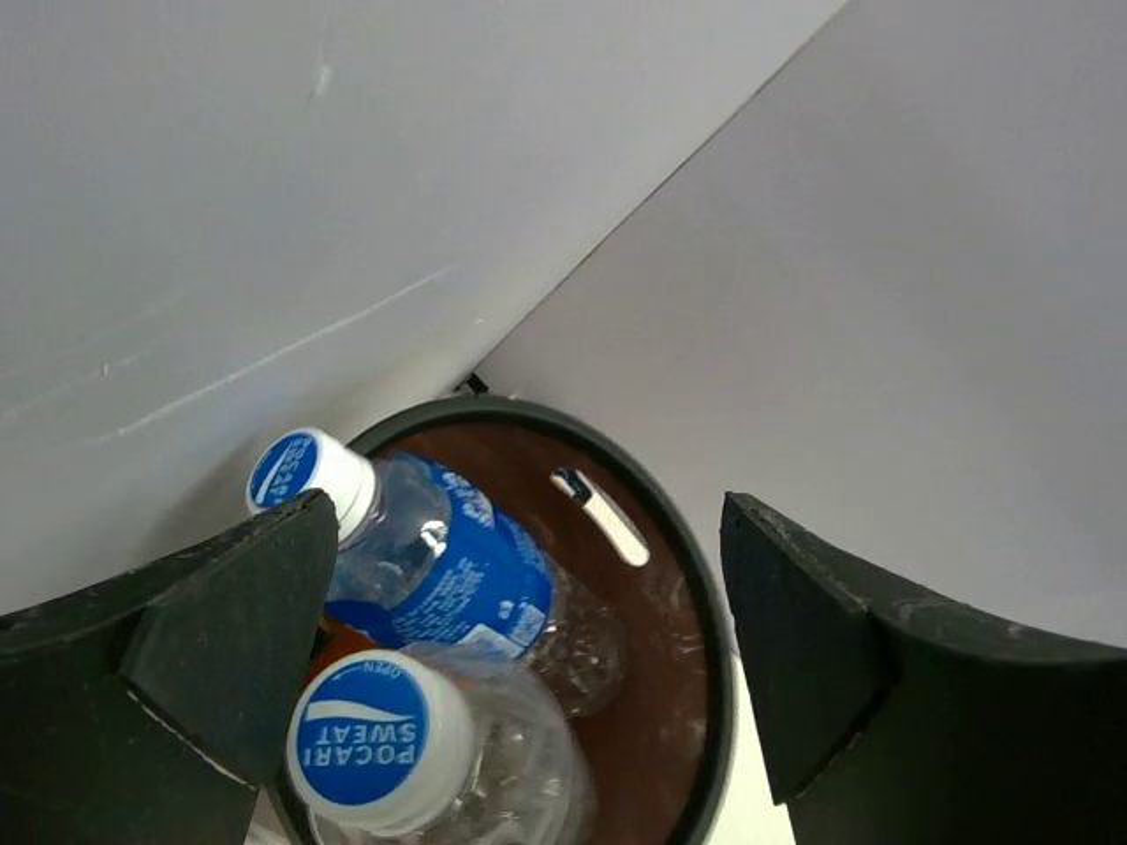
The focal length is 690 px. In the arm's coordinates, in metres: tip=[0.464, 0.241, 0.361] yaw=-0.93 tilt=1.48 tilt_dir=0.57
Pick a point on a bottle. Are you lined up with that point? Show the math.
Bottle: pixel (435, 567)
Where the gripper would land if lowered straight down: (372, 608)
Offset right in the picture ≈ 0.013 m
Offset up in the picture ≈ 0.013 m
Picture right, in the arm's axes = (cos(yaw), sin(yaw)) = (cos(-0.93), sin(-0.93)) = (0.598, -0.802)
Picture up, in the arm's axes = (-sin(yaw), cos(yaw)) = (0.802, 0.598)
Move = offset right · picture right + offset up · picture up = 0.013 · (0.598, -0.802) + 0.013 · (0.802, 0.598) = (0.018, -0.003) m
New position = tip + move = (0.464, 0.241) + (0.018, -0.003) = (0.482, 0.238) m
Length of the move = √(0.018² + (-0.003)²) = 0.018 m
Lined up (within 0.02 m)? 0.018 < 0.02, so yes
